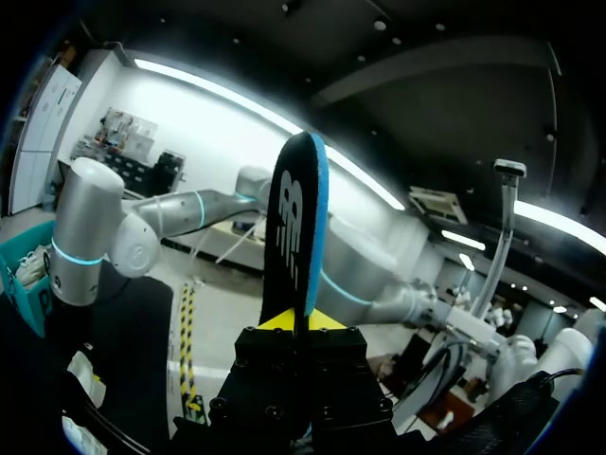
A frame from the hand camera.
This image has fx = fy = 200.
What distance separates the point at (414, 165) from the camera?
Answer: It's roughly 338.4 centimeters from the lens.
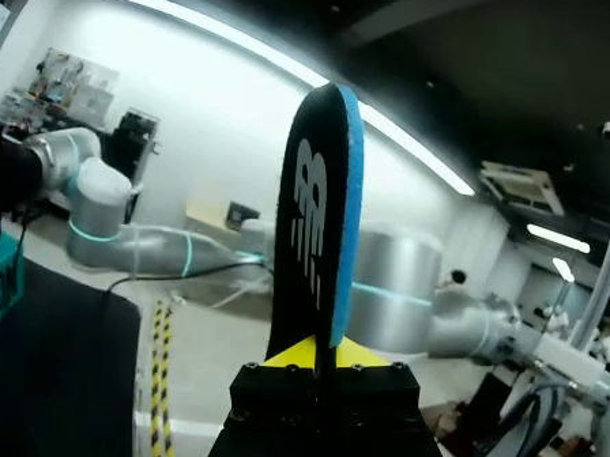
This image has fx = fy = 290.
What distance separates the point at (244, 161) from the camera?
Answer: It's roughly 296.9 centimeters from the lens.
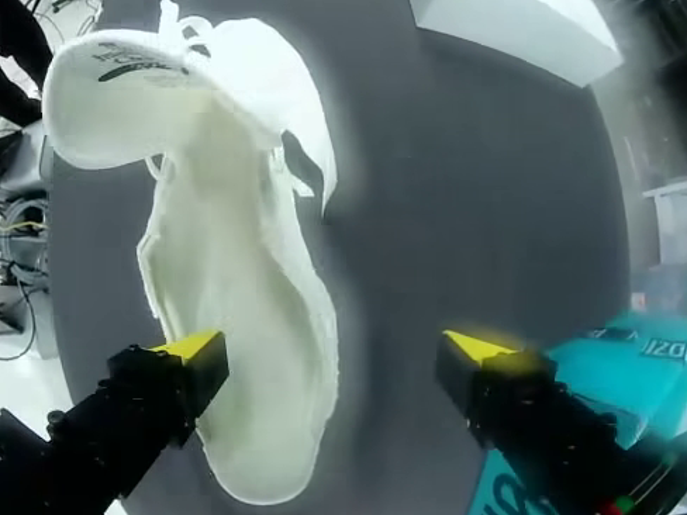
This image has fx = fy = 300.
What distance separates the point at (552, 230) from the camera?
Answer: It's roughly 25.3 centimeters from the lens.
